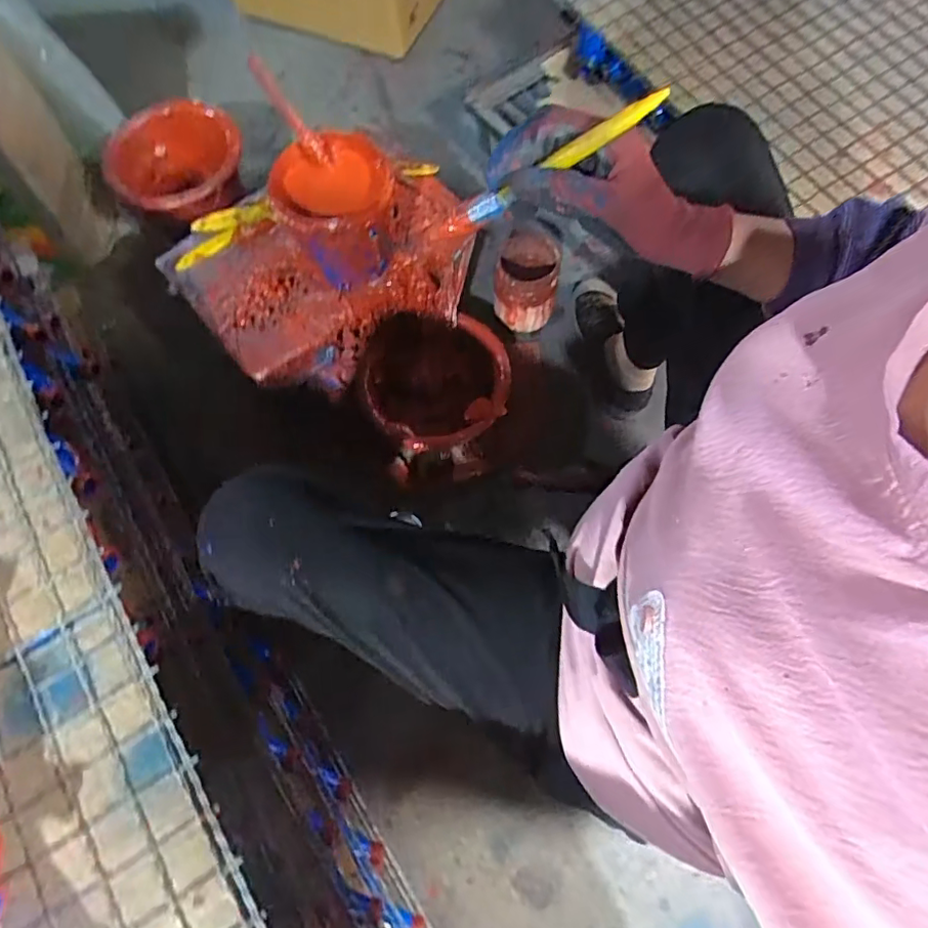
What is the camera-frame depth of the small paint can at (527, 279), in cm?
94.8
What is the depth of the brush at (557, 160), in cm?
39.2
